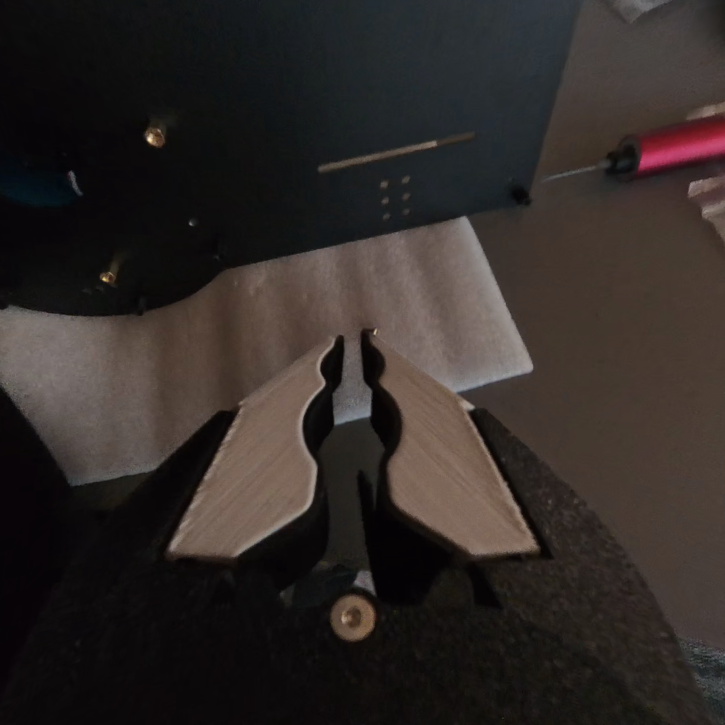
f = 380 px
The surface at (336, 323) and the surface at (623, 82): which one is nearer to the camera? the surface at (336, 323)
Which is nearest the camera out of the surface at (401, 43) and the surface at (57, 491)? the surface at (401, 43)
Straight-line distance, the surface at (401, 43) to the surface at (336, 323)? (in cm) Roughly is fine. roughly 11 cm
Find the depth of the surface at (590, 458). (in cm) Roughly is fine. roughly 15 cm
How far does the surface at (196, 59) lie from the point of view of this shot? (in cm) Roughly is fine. roughly 13 cm
